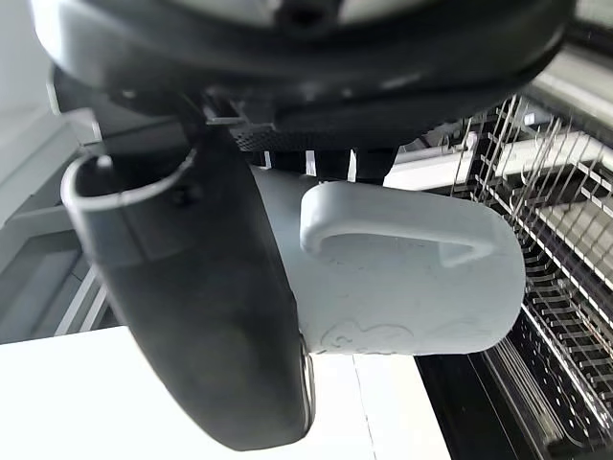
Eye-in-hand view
Can you tell how far the point at x=502, y=194 is from the camera, in centimetres? 61.8 centimetres
Say whether the point at x=277, y=407 sits closer to the lens than the point at x=455, y=85 does. No
The point at x=206, y=341 is how far from the camera, in centimetres? 6.1 centimetres
Is distance camera to the point at x=275, y=245 smaller than 9.9 centimetres? Yes
The point at x=502, y=194 is how far from the point at x=206, y=341, in centimetres? 71.3 centimetres
